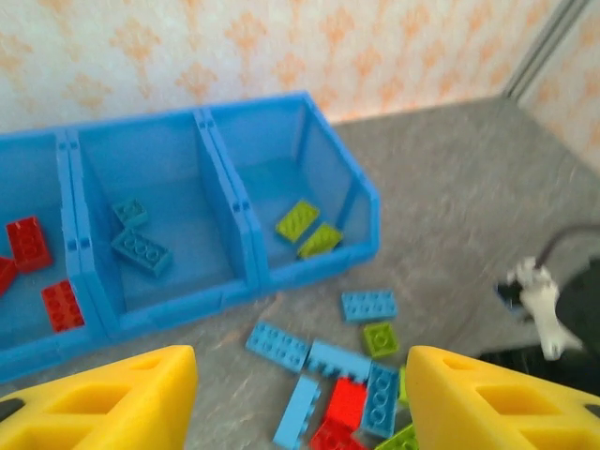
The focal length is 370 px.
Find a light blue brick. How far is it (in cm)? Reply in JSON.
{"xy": [292, 427], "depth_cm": 33.8}
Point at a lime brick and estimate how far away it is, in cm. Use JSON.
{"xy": [303, 215], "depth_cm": 50.8}
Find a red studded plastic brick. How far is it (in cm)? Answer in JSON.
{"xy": [32, 255], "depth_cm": 40.7}
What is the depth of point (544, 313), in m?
0.302
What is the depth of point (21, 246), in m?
0.414
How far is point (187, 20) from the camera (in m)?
0.459
